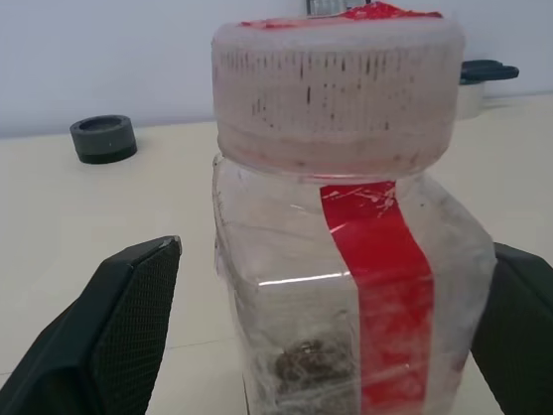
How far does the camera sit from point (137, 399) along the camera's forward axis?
0.071m

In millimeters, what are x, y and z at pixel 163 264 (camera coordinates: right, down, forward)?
(-25, 13, 88)

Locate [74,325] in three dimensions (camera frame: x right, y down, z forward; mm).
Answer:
(-32, 19, 62)

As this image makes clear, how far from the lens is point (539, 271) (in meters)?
0.072

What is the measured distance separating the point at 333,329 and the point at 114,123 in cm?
45.3

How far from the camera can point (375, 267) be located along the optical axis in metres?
0.062

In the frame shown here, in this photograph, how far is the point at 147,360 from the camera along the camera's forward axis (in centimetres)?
7.7

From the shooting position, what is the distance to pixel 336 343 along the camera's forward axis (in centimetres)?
6.5

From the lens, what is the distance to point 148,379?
7.6 cm

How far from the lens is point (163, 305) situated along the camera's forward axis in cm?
8.7

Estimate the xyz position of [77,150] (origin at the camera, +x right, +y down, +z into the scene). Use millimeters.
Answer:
(-216, -62, 430)

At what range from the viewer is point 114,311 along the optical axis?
65mm

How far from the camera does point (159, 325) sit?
8.4 cm
